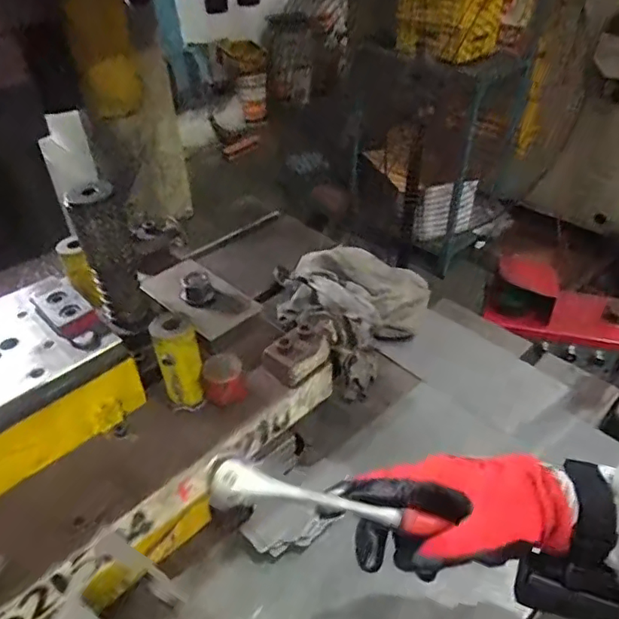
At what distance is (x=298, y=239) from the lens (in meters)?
1.046

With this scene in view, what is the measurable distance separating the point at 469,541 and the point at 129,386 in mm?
348

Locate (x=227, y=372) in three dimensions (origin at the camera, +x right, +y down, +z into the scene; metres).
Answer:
(-0.082, 0.063, 0.550)

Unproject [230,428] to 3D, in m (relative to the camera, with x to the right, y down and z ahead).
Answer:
(-0.078, 0.118, 0.543)

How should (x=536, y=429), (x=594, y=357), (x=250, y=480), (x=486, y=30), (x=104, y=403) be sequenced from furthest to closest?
(x=486, y=30) → (x=594, y=357) → (x=536, y=429) → (x=104, y=403) → (x=250, y=480)

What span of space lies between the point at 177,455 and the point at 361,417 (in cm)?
29.1

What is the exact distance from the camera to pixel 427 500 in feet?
1.186

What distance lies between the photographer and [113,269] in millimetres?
551

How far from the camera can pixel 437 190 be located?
257.2cm

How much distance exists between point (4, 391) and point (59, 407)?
0.159 feet

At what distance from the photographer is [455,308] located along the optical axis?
2.841 feet

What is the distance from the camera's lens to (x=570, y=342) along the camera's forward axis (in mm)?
1205

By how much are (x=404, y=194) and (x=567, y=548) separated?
95.94 inches

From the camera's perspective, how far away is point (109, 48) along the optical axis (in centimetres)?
35.2

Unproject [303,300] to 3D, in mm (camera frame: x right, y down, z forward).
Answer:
(-10, -15, 870)

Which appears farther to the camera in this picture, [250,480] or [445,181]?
[445,181]

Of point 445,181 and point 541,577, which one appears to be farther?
point 445,181

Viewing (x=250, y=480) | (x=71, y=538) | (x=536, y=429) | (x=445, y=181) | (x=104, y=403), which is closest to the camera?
(x=250, y=480)

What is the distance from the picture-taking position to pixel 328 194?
2809 millimetres

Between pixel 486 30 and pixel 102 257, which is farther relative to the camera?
pixel 486 30

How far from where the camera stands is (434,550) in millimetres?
348

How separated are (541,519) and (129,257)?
0.426m

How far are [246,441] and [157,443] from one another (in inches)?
3.50
